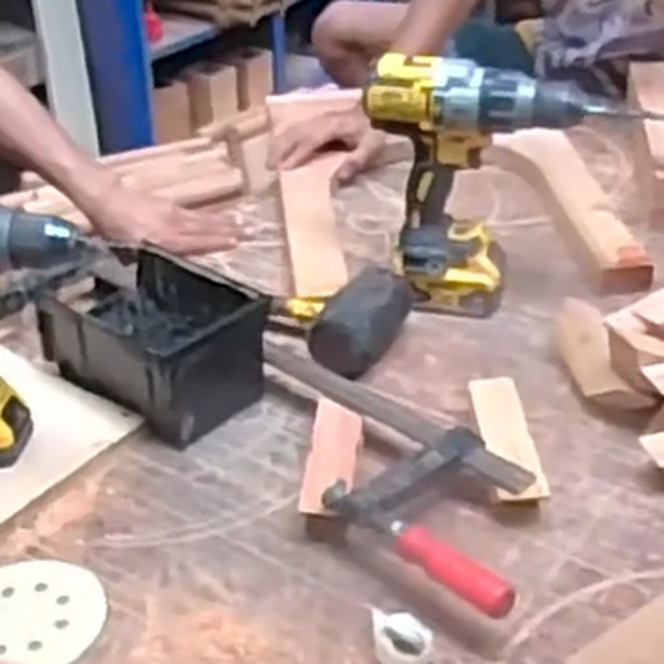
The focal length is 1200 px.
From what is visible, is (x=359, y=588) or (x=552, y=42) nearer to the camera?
(x=359, y=588)

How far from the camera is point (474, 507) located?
978mm

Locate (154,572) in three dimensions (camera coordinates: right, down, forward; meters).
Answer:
(-0.138, 0.187, 0.941)

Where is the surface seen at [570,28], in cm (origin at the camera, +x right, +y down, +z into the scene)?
(33.9, -43.2, 169.4)

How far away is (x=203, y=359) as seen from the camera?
1.03 metres

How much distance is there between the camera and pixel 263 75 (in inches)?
101.14

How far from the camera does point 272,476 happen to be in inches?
41.02

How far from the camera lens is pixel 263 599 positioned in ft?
3.02

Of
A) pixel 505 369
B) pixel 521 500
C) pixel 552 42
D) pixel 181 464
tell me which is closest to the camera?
pixel 521 500

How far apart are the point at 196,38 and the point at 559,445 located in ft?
5.01

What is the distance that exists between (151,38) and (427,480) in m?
1.49

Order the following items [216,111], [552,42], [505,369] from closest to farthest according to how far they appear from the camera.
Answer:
[505,369] → [552,42] → [216,111]

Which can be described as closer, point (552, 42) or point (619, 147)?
point (619, 147)

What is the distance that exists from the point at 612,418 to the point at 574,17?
79.2cm

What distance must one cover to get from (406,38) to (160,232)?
0.46m

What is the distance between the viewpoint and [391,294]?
3.809 feet

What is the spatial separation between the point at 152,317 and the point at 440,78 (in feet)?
1.19

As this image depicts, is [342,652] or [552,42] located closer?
[342,652]

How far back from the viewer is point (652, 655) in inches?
31.21

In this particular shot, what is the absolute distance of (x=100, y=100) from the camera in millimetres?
2267

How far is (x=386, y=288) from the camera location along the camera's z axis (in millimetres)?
1165

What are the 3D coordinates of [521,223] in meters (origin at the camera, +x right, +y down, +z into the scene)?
(0.224, -0.128, 1.408)

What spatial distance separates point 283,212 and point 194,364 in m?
0.40
